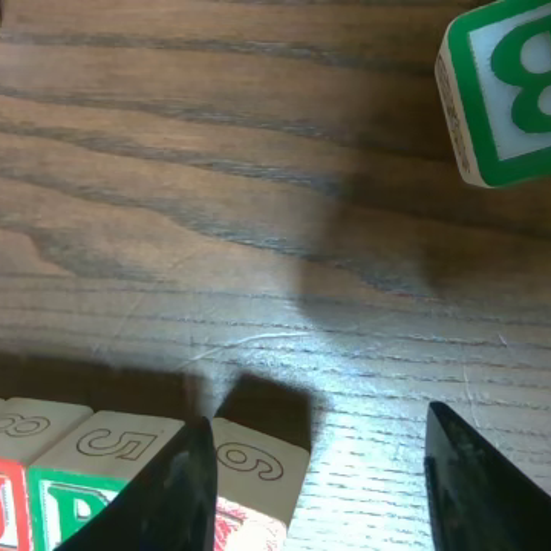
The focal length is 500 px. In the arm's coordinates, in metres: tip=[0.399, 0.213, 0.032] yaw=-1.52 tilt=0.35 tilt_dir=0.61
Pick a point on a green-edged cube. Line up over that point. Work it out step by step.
Green-edged cube: at (98, 458)
Spot straight below the gripper: (333, 383)
Gap right in the picture ~ -0.056 m
Gap up in the picture ~ -0.015 m
Picture right, in the arm's axes = (cos(yaw), sin(yaw)) = (cos(-1.52), sin(-1.52)) = (0.051, -0.999)
Picture up, in the arm's axes = (-sin(yaw), cos(yaw)) = (0.999, 0.051)
Move = gap right * picture right + gap up * picture up = -0.056 * (0.051, -0.999) + (-0.015) * (0.999, 0.051) = (-0.018, 0.055) m
Target = tip + move = (0.399, 0.213) + (-0.018, 0.055) = (0.381, 0.268) m
Length of the move = sqrt((-0.018)**2 + 0.055**2) = 0.058 m
Lined up to begin with (within 0.02 m)? 0.058 >= 0.02, so no
